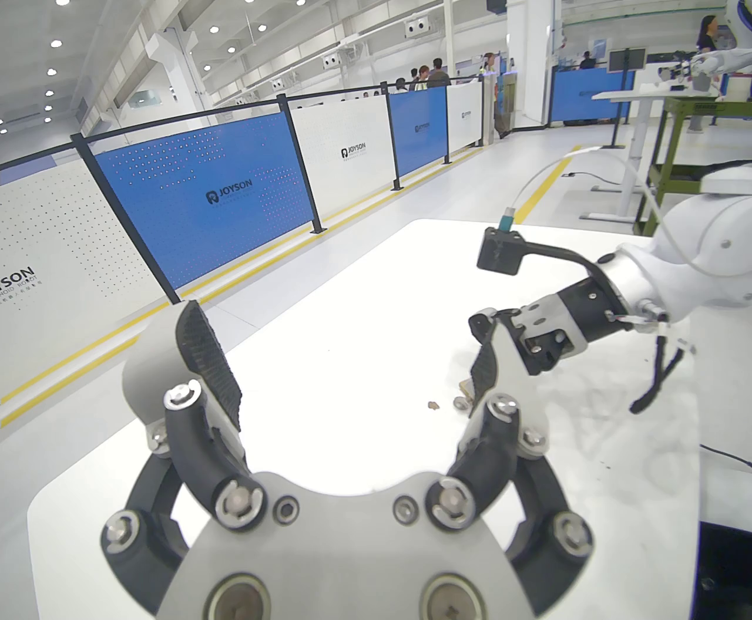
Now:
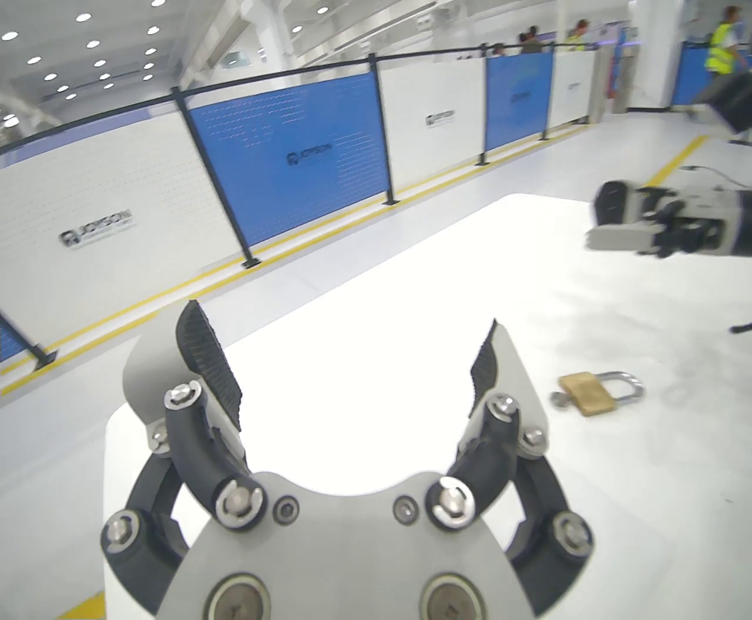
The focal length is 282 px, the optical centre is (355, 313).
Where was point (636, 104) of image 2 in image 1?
[519, 124]
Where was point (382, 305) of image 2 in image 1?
[307, 343]
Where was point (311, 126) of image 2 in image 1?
[229, 164]
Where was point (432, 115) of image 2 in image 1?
[346, 148]
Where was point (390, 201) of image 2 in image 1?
[317, 229]
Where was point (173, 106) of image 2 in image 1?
[77, 153]
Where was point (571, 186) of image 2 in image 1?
[475, 203]
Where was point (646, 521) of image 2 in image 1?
hidden
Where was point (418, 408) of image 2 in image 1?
[343, 439]
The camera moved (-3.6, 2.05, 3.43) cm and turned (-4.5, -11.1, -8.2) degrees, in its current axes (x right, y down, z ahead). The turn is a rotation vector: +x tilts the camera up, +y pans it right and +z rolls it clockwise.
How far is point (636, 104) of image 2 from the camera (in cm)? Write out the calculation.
Match in image 1: (519, 124)
Lens distortion: too large to triangulate
Estimated depth: about 359.2 cm
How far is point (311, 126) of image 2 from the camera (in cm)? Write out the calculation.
Match in image 1: (229, 164)
Lens distortion: small
Corrected for the turn = (229, 164) rotated by (4.5, 11.1, 8.2) degrees = (309, 132)
Disparity in y = 132 - 126 = 6 px, too small to triangulate
Estimated depth: about 197.2 cm
